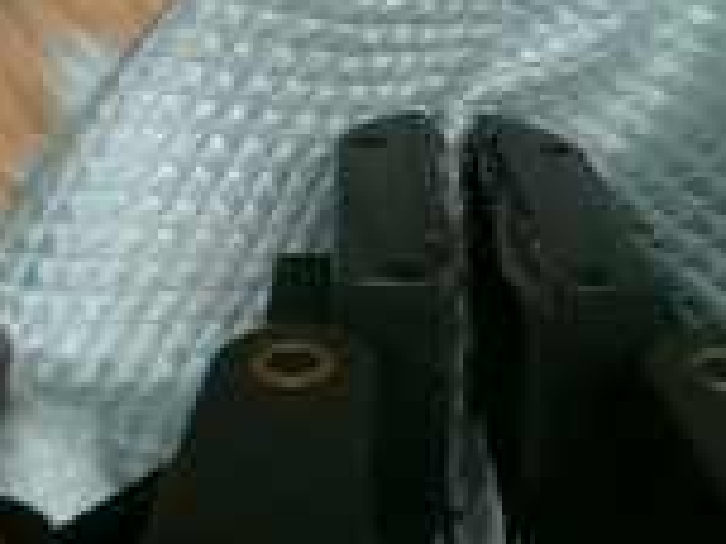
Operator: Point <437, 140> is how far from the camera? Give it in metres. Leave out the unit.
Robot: 0.095
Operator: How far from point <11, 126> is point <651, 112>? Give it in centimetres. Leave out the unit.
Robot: 7.6
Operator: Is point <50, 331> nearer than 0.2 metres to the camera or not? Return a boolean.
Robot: true
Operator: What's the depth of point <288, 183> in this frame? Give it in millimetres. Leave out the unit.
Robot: 93
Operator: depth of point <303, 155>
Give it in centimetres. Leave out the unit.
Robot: 9.4
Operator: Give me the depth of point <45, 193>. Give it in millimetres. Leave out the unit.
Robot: 92
